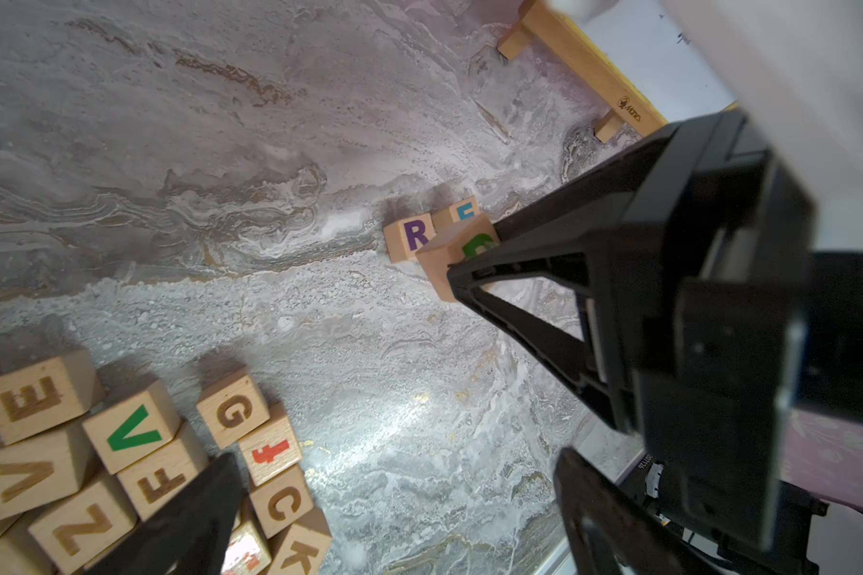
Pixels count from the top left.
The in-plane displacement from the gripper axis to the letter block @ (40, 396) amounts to 17.0 centimeters to the left and 2.6 centimeters down.
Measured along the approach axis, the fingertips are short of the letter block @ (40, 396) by 5.2 centimeters.
